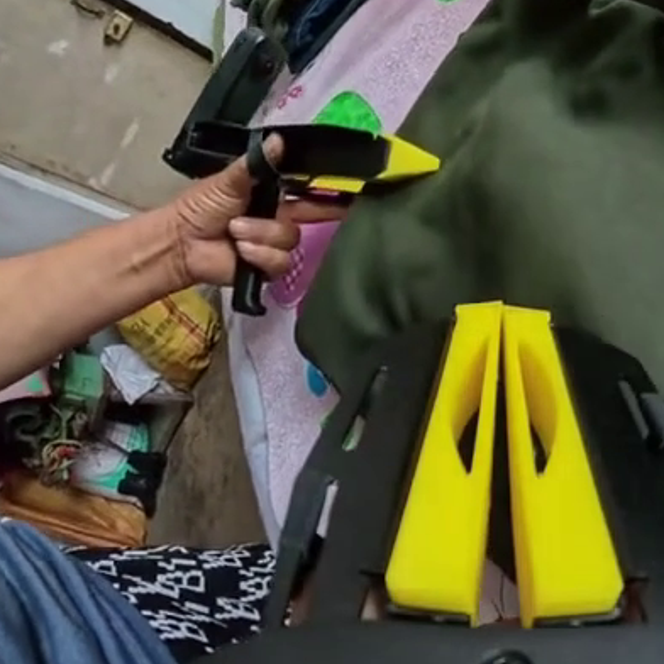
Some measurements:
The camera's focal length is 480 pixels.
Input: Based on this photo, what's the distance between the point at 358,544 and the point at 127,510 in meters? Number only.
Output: 3.67
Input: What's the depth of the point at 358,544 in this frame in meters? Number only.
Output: 0.07
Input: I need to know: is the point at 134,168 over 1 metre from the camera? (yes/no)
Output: yes
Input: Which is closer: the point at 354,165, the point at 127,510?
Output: point at 354,165
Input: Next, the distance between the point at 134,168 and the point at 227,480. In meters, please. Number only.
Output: 1.59
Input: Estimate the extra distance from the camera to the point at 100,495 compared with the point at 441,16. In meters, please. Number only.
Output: 2.73
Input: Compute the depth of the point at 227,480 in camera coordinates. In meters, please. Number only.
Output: 2.29
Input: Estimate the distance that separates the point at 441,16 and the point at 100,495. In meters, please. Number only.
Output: 3.56
